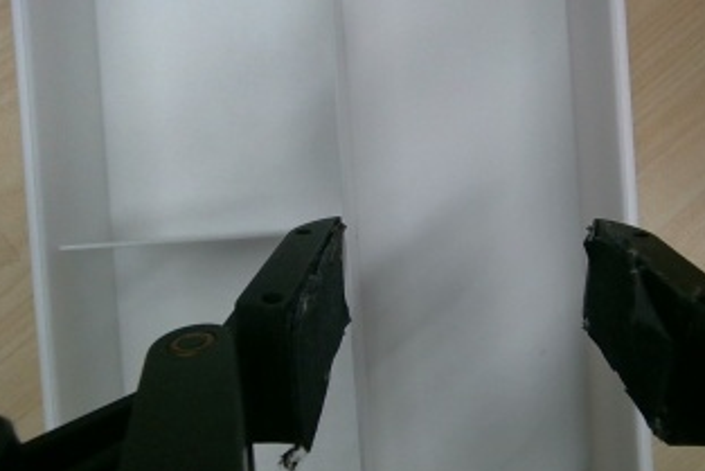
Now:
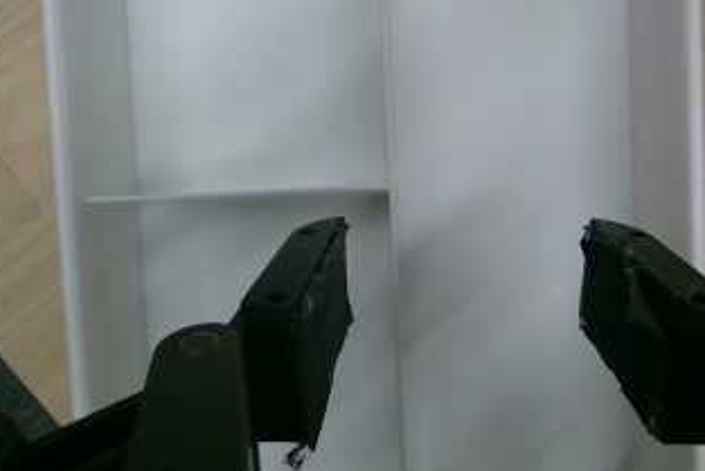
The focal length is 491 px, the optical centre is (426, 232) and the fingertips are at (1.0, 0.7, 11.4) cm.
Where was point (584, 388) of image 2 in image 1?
[552, 398]
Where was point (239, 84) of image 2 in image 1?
[206, 132]
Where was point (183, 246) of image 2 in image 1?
[155, 288]
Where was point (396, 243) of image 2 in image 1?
[356, 268]
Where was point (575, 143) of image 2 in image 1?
[526, 168]
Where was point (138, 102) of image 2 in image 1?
[111, 152]
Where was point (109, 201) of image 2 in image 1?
[82, 249]
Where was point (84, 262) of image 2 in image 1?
[58, 307]
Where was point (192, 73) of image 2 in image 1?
[162, 123]
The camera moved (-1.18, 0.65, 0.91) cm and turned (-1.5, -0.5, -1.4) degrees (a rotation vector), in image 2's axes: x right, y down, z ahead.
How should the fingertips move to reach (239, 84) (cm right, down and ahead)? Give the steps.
In image 1: (206, 132)
Lens distortion: small
Corrected for the turn = (206, 132) rotated by (1.5, 0.5, 1.4) degrees = (213, 114)
Parallax in y = 114 − 84 = 30 px
Pixels from centre = 114 − 232 = -118 px
Depth = (focal length × move down − pixels from centre × move ahead) / parallax = (491 × 0.65 − (-118) × 0.91) / 30 = (319.15 − (-107.38)) / 30 = 426.53 / 30 = 14.2 cm
Right of the camera = (x − centre x) × depth / focal length = (239 − 426) × 14.2 / 491 = -5.4 cm
Down from the camera = (y − centre y) × depth / focal length = (84 − 232) × 14.2 / 491 = -4.3 cm
Offset = (right, down, depth) − fingertips = (-5.4, -4.3, 14.2) − (1.0, 0.7, 11.4) = (-6.4, -5.0, 2.8) cm
Would the fingertips close on that exact spot? no
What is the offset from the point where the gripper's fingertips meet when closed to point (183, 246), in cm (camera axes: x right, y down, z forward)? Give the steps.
In image 1: (155, 288)
Lens distortion: small
Corrected for the turn = (155, 288) rotated by (1.5, 0.5, 1.4) degrees = (160, 268)
Parallax in x = 160 − 183 = -23 px
Pixels from centre = 160 − 426 = -266 px
Depth = (focal length × move right − pixels from centre × move ahead) / parallax = (491 × (-1.18) − (-266) × 0.91) / (-23) = (-579.38 − (-242.06)) / (-23) = -337.32 / (-23) = 14.7 cm
Right of the camera = (x − centre x) × depth / focal length = (183 − 426) × 14.7 / 491 = -7.3 cm
Down from the camera = (y − centre y) × depth / focal length = (246 − 232) × 14.7 / 491 = 0.4 cm
Offset = (right, down, depth) − fingertips = (-7.3, 0.4, 14.7) − (1.0, 0.7, 11.4) = (-8.3, -0.3, 3.3) cm
Would the fingertips close on that exact spot? no
